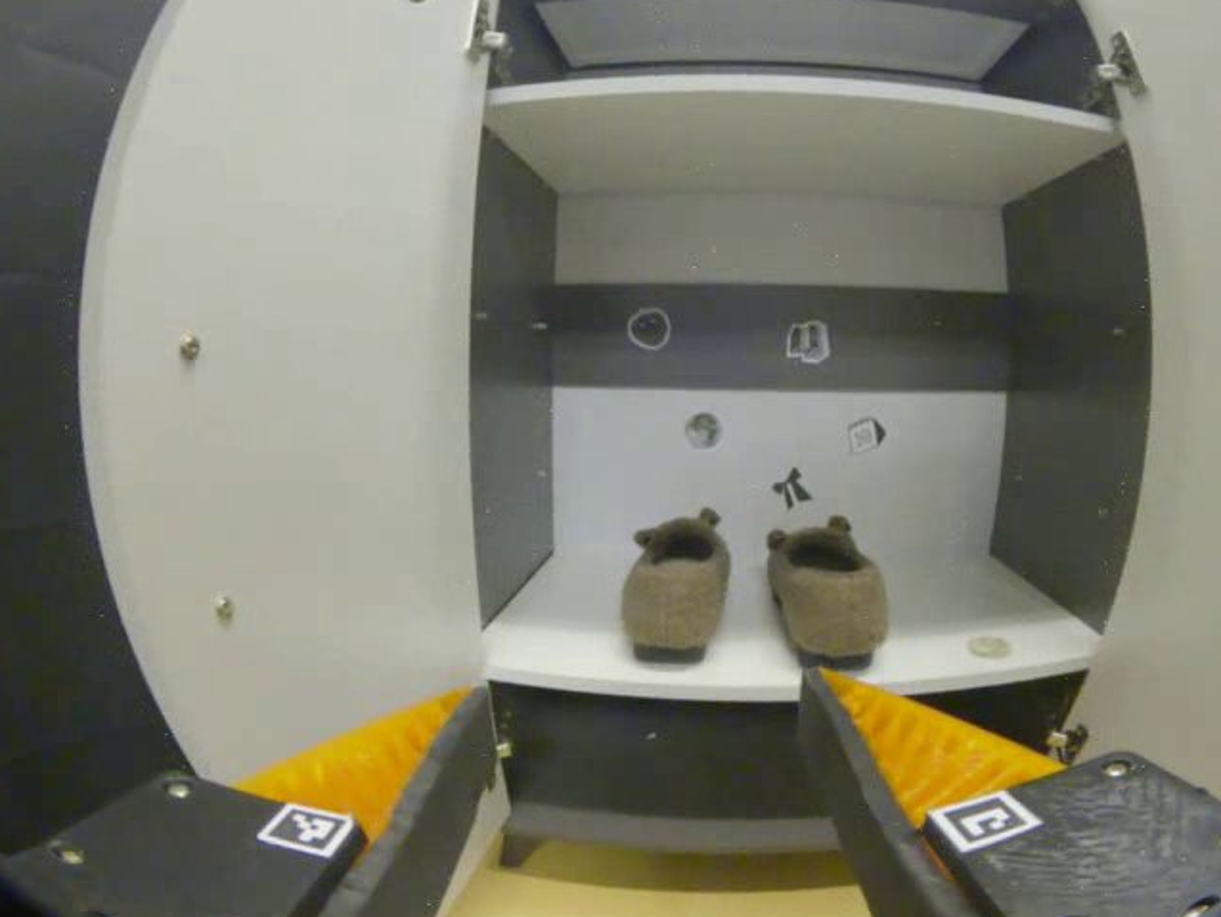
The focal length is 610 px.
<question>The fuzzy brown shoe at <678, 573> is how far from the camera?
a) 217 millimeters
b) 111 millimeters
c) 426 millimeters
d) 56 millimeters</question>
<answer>c)</answer>
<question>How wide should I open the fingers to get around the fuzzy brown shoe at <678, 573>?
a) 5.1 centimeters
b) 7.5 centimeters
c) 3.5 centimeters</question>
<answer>b)</answer>
